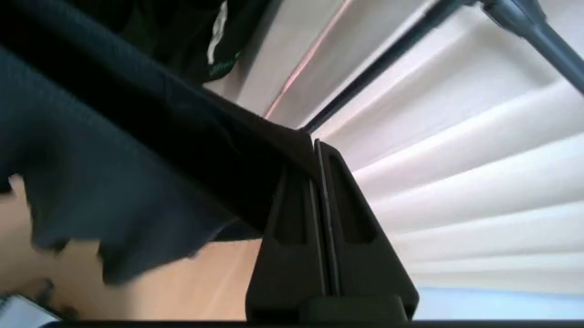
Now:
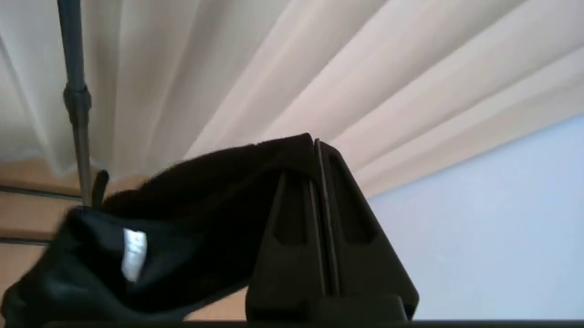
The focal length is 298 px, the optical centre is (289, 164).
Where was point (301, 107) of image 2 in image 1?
[442, 186]
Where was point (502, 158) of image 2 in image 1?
out of view
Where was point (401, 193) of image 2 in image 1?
[509, 298]
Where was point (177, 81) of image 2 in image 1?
[339, 132]
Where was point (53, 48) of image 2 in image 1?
[267, 87]
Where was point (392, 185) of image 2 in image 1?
[502, 286]
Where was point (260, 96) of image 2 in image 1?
[407, 165]
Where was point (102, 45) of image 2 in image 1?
[305, 95]
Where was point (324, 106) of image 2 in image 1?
[465, 191]
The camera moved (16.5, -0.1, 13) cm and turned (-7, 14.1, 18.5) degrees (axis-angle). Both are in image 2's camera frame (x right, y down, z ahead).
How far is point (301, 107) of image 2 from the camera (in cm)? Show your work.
In image 1: (442, 186)
Lens distortion: small
Corrected for the turn = (442, 186) rotated by (7, -14.1, -18.5) degrees = (354, 115)
Shift in x = 354 - 301 = 53 px
Pixels from centre = 354 - 289 = 65 px
Depth = (focal length * move right - pixels from centre * move ahead) / shift = (298 * 16.5 - 65 * 13) / 53 = (4917 - 845) / 53 = 4072 / 53 = 76.8 cm
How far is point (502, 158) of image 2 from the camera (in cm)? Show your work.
In image 1: out of view, so can't triangulate
Estimated depth: about 84.6 cm
